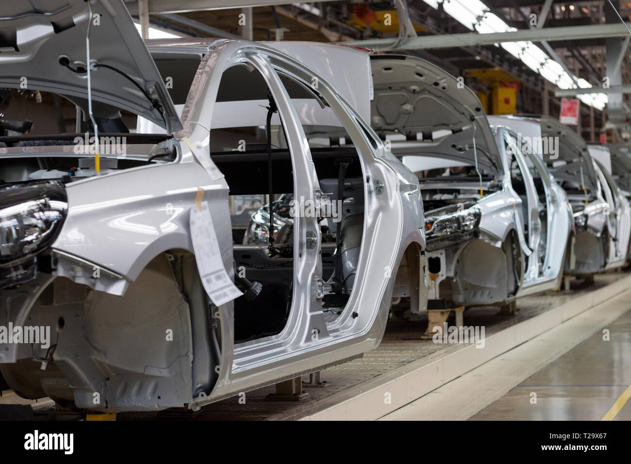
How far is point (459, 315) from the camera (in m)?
6.90
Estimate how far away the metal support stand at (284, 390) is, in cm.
410.2
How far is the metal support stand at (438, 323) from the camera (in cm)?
668.0
